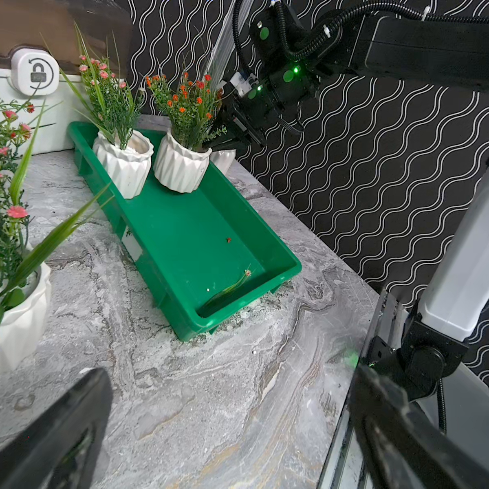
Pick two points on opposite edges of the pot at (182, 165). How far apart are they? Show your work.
Actual size ≈ 7.5 cm
Edges: (168, 188), (187, 148)
Size in the image = √((187 − 168)² + (188 − 148)²) = 44 px
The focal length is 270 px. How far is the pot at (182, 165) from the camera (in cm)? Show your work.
Distance = focal length × actual size ÷ size in the image = 270 × 7.5 ÷ 44 = 46.0 cm
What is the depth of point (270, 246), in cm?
49.2
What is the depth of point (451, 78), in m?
0.310
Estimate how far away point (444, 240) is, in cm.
58.7
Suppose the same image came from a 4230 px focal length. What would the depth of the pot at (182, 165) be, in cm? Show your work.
Distance = focal length × actual size ÷ size in the image = 4230 × 7.5 ÷ 44 = 721.0 cm
